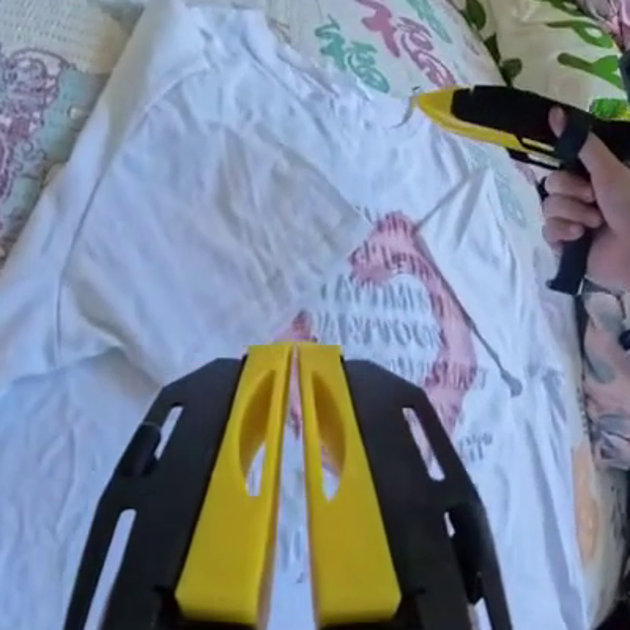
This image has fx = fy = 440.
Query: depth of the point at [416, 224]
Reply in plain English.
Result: Close to 40.3 cm.
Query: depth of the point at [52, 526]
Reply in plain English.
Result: Close to 16.0 cm.
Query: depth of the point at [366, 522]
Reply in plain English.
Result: Close to 7.2 cm.
